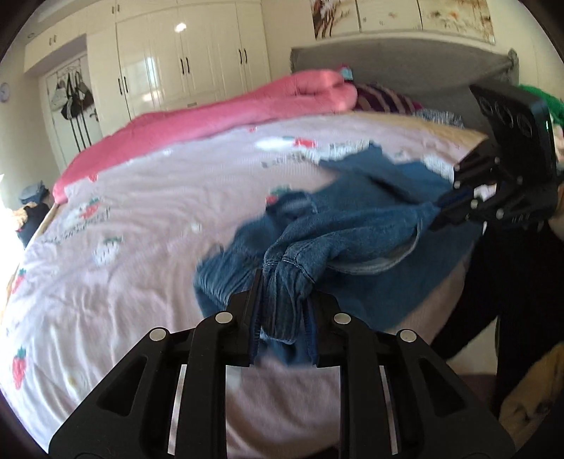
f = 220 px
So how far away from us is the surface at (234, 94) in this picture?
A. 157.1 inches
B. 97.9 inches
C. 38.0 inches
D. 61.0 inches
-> B. 97.9 inches
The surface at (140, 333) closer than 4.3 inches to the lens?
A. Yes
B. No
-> B. No
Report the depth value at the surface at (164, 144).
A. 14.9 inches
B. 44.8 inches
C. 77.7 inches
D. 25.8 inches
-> D. 25.8 inches
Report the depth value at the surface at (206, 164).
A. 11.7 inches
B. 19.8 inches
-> B. 19.8 inches
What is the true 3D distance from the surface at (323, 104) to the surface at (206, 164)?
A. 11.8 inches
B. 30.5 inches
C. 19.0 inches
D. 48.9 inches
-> B. 30.5 inches
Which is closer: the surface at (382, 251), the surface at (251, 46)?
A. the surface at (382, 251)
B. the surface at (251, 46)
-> A. the surface at (382, 251)
